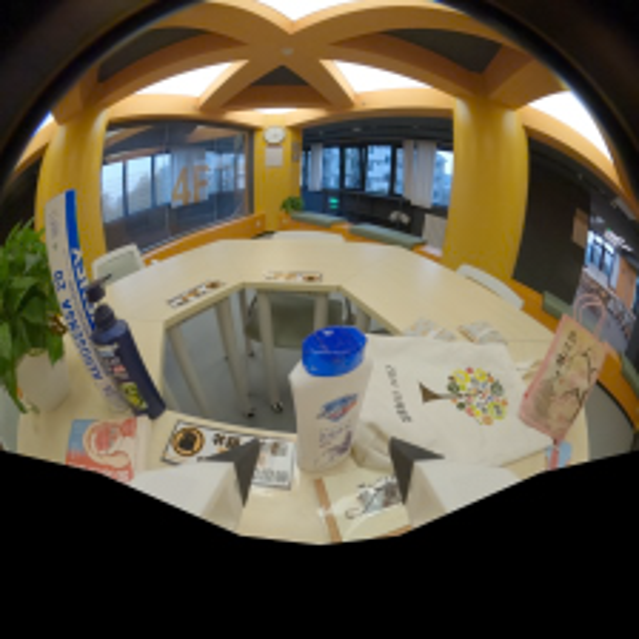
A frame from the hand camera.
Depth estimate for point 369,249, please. 119.1 centimetres
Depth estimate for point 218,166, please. 318.4 centimetres
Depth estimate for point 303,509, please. 23.9 centimetres
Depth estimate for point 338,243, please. 125.5 centimetres
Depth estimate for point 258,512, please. 23.0 centimetres
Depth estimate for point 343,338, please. 22.1 centimetres
